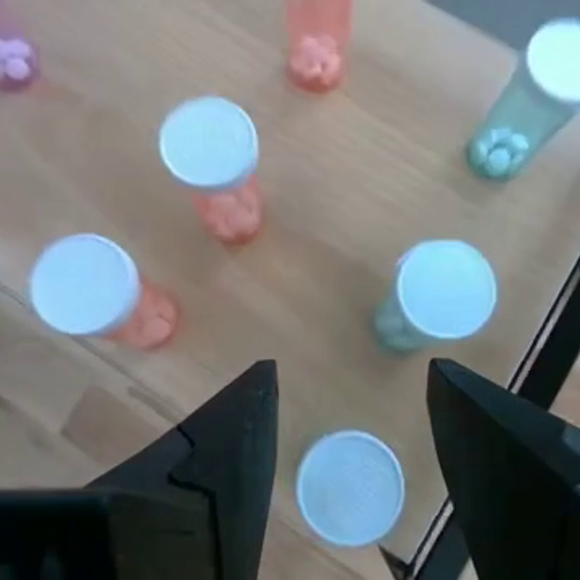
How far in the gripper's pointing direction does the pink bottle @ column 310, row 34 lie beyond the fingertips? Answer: 4.4 inches.
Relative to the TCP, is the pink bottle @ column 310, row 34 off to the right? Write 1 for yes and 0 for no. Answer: 0
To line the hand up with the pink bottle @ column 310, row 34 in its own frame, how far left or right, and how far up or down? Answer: 0.5 inches to the left / 3.0 inches up.
